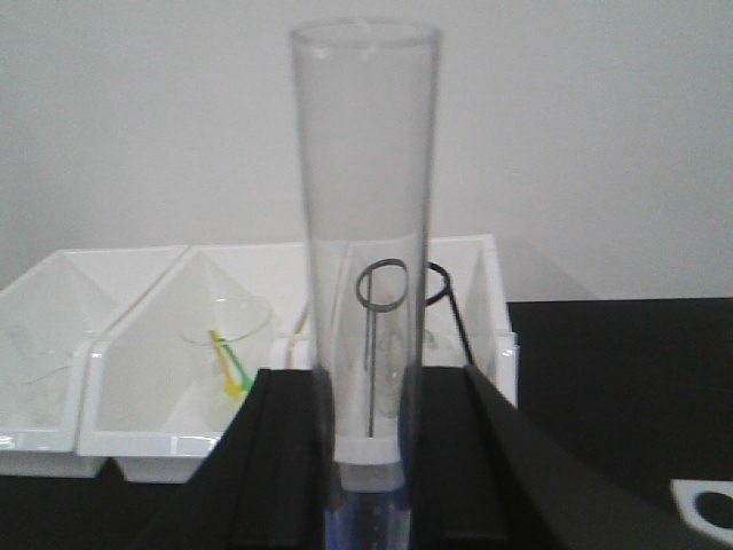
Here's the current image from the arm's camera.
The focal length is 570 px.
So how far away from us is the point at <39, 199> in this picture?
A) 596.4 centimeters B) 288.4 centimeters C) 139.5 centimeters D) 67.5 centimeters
D)
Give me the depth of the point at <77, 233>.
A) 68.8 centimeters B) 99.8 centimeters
A)
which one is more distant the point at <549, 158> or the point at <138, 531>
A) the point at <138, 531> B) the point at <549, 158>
B)
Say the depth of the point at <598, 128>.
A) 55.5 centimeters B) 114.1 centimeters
A)
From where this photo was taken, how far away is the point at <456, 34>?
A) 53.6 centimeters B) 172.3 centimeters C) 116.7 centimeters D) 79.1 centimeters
A)
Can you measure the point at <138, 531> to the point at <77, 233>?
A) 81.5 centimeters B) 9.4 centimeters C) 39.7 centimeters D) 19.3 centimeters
C)
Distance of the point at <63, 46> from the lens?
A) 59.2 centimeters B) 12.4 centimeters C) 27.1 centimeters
A)
